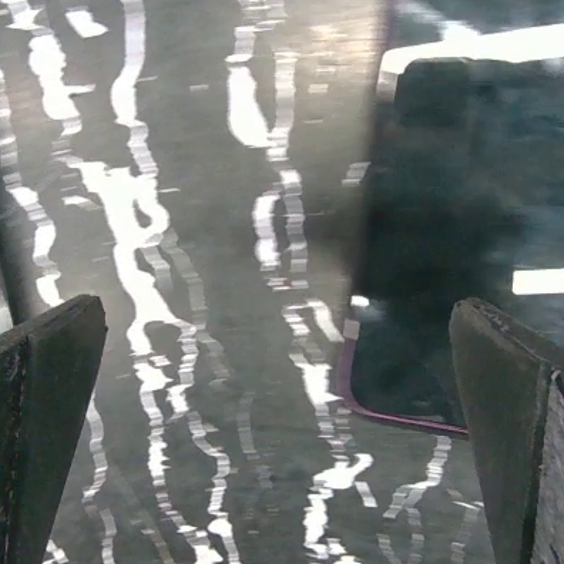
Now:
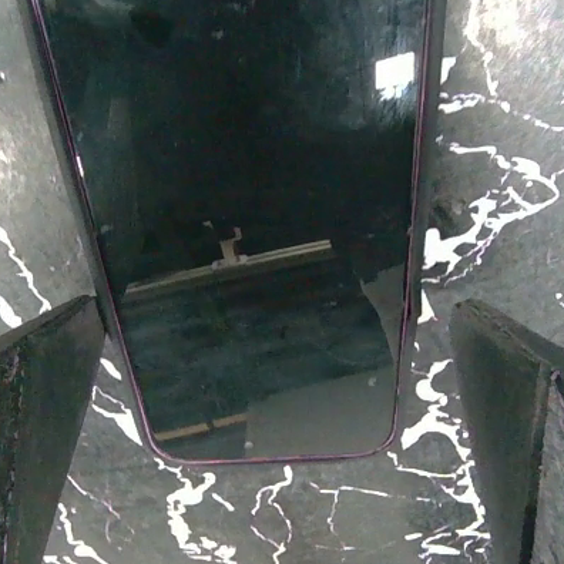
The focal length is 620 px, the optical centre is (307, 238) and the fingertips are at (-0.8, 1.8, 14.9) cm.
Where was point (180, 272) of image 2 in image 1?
[416, 229]
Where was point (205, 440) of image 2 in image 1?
[384, 394]
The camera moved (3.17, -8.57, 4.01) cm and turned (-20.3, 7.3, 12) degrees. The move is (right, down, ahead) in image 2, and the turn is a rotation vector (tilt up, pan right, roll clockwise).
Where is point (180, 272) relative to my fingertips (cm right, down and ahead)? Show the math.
Match in image 1: (416, 229)
Lens distortion: small
Without the rotation = (416, 229) rotated by (20.3, -7.3, -12) degrees = (312, -15)
Shift in y = -15 − 272 = -287 px
Pixels from centre = -15 − 238 = -253 px
Depth = (focal length × move down − pixels from centre × move ahead) ÷ shift = (620 × (-8.57) − (-253) × 4.01) ÷ (-287) = (-5313.4 − (-1014.53)) ÷ (-287) = -4298.87 ÷ (-287) = 15.0 cm
Right of the camera = (x − centre x) × depth ÷ focal length = (180 − 307) × 15.0 ÷ 620 = -3.1 cm
Down from the camera = (y − centre y) × depth ÷ focal length = (272 − 238) × 15.0 ÷ 620 = 0.8 cm
Offset = (right, down, depth) − fingertips = (-3.1, 0.8, 15.0) − (-0.8, 1.8, 14.9) = (-2.3, -1.0, 0.1) cm
Between the fingers? maybe
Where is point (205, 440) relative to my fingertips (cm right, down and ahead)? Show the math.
Match in image 1: (384, 394)
Lens distortion: small
Without the rotation = (384, 394) rotated by (20.3, -7.3, -12) degrees = (311, 161)
Shift in y = 161 − 440 = -279 px
Pixels from centre = 161 − 238 = -77 px
Depth = (focal length × move down − pixels from centre × move ahead) ÷ shift = (620 × (-8.57) − (-77) × 4.01) ÷ (-279) = (-5313.4 − (-308.77)) ÷ (-279) = -5004.63 ÷ (-279) = 17.9 cm
Right of the camera = (x − centre x) × depth ÷ focal length = (205 − 307) × 17.9 ÷ 620 = -2.9 cm
Down from the camera = (y − centre y) × depth ÷ focal length = (440 − 238) × 17.9 ÷ 620 = 5.8 cm
Offset = (right, down, depth) − fingertips = (-2.9, 5.8, 17.9) − (-0.8, 1.8, 14.9) = (-2.1, 4.0, 3.0) cm
Between the fingers? no
